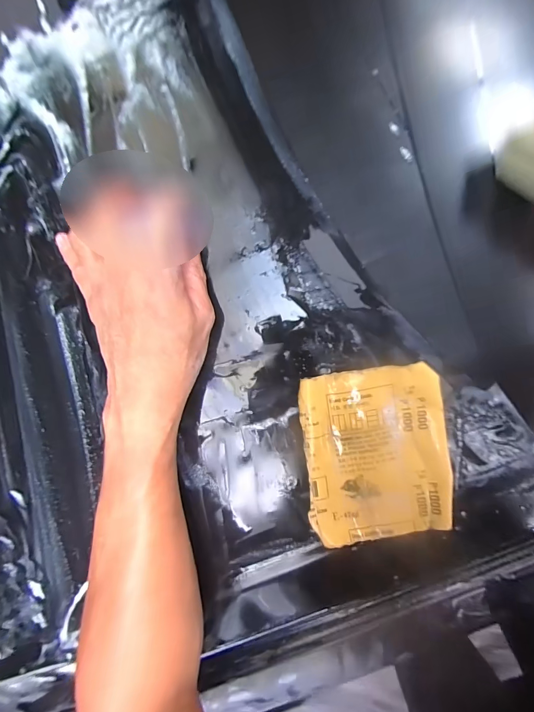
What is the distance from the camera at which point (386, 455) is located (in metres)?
0.286

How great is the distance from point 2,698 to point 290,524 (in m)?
0.307

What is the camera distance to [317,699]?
128.4 centimetres

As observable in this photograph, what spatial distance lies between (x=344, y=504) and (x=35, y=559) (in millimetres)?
272

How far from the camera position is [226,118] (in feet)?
0.913

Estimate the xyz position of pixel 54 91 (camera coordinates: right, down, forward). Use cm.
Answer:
(-17.3, -21.6, 28.7)

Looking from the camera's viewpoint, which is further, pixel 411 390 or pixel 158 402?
pixel 411 390

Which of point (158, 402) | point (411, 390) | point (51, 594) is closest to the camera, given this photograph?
point (158, 402)

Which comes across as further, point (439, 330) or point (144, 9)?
point (439, 330)

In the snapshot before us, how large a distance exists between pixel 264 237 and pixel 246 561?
0.270 m

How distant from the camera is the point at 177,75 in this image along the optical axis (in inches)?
11.08

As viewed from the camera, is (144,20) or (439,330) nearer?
(144,20)

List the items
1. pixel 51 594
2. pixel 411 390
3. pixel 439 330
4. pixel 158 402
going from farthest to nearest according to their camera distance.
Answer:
pixel 439 330, pixel 51 594, pixel 411 390, pixel 158 402

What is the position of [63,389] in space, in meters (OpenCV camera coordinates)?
(-0.172, 0.028, 0.296)

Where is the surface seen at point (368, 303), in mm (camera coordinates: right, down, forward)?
(82, -42, 282)

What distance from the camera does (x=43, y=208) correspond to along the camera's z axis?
0.290 metres

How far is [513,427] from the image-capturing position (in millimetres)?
288

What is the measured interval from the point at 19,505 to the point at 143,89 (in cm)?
36.4

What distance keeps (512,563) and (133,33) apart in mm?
549

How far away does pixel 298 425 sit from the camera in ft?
0.934

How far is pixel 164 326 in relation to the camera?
0.228 meters

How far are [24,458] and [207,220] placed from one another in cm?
25.2

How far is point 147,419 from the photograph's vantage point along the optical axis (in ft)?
0.784
